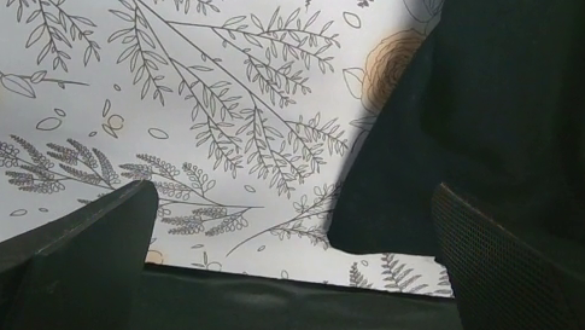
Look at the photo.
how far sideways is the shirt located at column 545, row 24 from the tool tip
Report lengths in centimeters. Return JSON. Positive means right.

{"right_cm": 11.2}

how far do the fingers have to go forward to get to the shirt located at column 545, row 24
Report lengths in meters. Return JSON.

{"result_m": 0.090}

